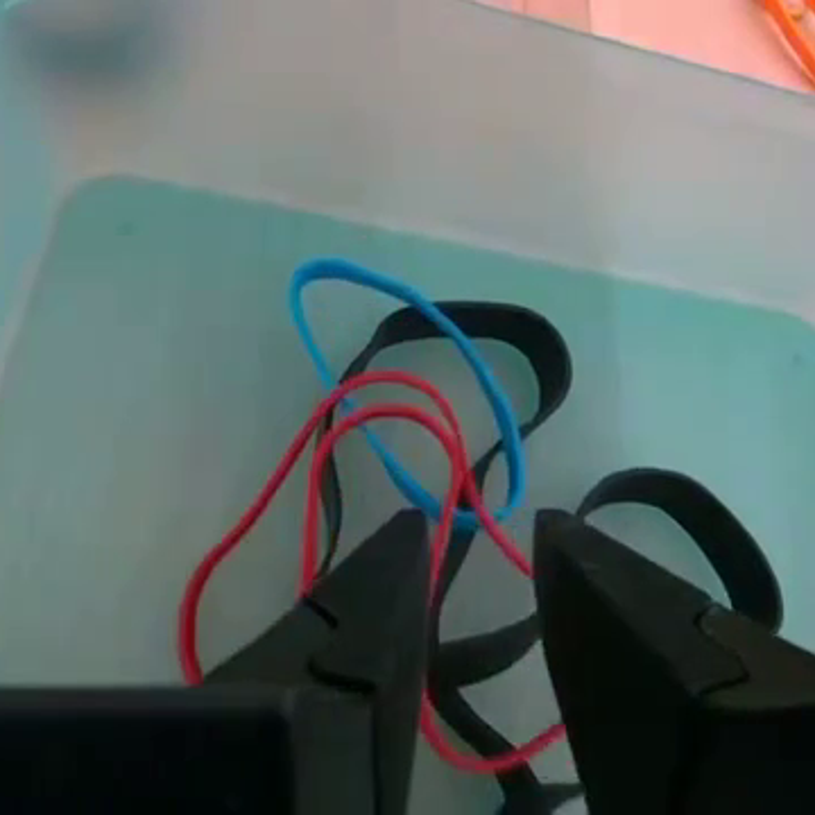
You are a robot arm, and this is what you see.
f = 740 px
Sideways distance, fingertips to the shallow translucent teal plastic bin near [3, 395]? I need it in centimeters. 10.0 centimeters to the left
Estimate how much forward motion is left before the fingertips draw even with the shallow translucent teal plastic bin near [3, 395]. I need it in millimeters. 58 millimeters
